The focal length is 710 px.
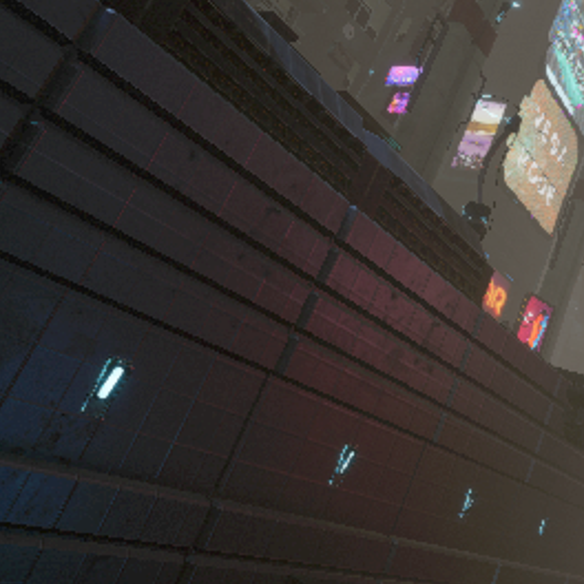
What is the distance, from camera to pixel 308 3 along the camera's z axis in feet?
87.7

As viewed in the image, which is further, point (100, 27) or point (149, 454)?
point (149, 454)

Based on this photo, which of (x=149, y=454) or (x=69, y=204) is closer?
(x=69, y=204)

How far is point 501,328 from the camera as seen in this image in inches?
756

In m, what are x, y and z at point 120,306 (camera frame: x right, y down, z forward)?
(-2.42, 0.14, 11.49)

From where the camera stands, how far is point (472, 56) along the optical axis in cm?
2294

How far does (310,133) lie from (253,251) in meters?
2.65

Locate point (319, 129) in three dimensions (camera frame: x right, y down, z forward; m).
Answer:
(0.58, -3.25, 13.97)

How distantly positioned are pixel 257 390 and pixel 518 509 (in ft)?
41.5

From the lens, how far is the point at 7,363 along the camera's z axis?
10808 millimetres

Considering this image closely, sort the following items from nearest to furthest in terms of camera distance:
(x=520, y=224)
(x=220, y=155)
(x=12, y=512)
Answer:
1. (x=12, y=512)
2. (x=220, y=155)
3. (x=520, y=224)

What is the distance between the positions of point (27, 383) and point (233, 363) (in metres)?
3.47

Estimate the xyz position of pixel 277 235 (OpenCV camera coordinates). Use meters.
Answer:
(-0.18, -1.06, 13.13)

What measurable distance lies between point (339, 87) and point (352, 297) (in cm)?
1618

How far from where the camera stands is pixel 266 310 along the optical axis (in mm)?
13380

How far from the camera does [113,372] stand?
11732mm

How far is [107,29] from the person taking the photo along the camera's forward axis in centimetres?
1029

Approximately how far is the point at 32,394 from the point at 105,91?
434cm

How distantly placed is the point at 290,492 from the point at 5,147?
28.3 feet

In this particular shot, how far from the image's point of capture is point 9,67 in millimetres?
9650

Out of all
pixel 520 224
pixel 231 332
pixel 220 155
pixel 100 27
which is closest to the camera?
pixel 100 27

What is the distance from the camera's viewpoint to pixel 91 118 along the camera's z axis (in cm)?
1047

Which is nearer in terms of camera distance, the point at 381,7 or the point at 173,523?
the point at 173,523
